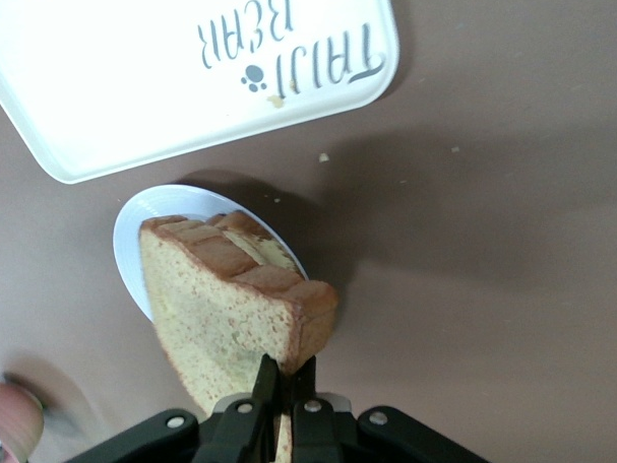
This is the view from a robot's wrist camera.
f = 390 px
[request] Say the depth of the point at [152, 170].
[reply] 36.5 centimeters.
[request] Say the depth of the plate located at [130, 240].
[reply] 37.3 centimeters.
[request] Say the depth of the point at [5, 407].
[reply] 66.6 centimeters.
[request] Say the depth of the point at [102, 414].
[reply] 67.9 centimeters.
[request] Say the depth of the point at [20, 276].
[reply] 54.8 centimeters.
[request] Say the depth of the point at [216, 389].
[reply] 18.7 centimeters.
